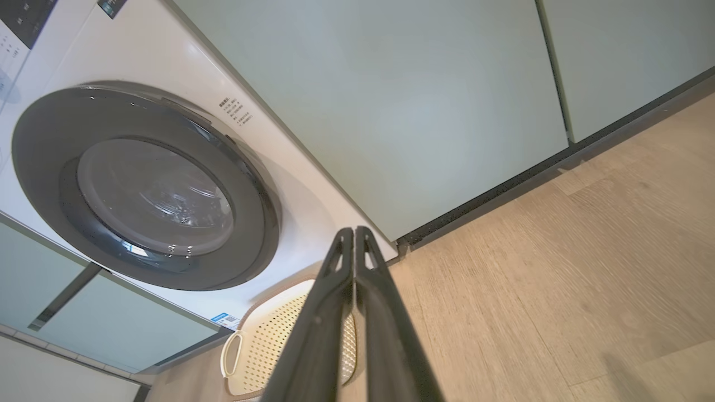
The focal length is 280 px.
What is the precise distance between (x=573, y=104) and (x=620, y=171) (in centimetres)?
17.9

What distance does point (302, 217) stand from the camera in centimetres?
57.6

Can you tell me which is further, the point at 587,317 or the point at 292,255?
the point at 292,255

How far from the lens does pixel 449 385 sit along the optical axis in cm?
45.1

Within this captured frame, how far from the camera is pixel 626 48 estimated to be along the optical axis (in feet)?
1.35

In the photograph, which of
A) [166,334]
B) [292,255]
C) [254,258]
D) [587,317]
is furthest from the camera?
[166,334]

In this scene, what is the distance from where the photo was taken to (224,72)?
39.8 cm

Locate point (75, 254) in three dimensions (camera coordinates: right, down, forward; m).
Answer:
(-0.648, 0.129, 0.606)

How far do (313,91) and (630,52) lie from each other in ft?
1.70

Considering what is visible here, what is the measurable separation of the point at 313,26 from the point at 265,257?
1.428 ft

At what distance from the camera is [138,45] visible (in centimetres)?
36.8

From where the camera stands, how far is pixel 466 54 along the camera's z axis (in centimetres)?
40.8

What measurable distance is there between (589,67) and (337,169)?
1.491 ft

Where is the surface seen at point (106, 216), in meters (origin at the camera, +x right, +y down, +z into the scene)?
(-0.529, 0.037, 0.566)

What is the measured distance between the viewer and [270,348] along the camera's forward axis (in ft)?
2.30

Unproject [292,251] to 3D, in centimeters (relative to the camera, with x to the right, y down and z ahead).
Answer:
(-14.5, 12.1, 63.6)

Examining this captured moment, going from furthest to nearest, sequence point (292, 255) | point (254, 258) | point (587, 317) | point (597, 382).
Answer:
point (292, 255) → point (254, 258) → point (587, 317) → point (597, 382)

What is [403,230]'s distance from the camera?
62.0 centimetres

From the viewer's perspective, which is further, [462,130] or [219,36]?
[462,130]

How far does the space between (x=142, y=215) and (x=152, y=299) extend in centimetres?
28.4

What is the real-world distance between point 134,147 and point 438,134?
1.740 ft

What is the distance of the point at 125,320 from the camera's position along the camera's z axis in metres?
0.78
